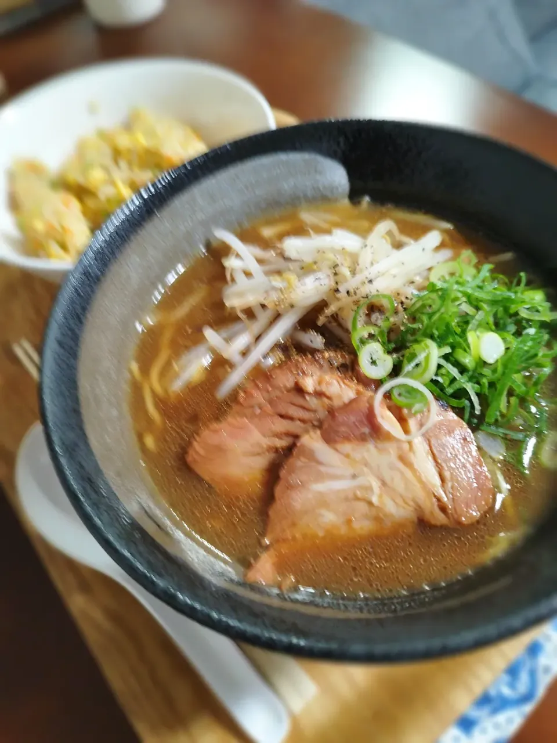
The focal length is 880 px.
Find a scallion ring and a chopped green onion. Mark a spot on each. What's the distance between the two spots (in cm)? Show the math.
Scallion ring: at (397, 428), depth ≈ 30.9 cm
Chopped green onion: at (420, 361), depth ≈ 32.2 cm
Gap in the image plane ≈ 2.6 cm
Depth gap = 32.2 - 30.9 = 1.3 cm
Total distance = sqrt(gap in the image plane^2 + depth gap^2) = sqrt(2.6^2 + 1.3^2) = 2.9 cm
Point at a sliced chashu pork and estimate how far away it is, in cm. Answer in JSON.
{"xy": [374, 480], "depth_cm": 30.5}
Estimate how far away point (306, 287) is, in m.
0.357
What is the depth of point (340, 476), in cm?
30.6
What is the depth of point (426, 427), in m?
0.308
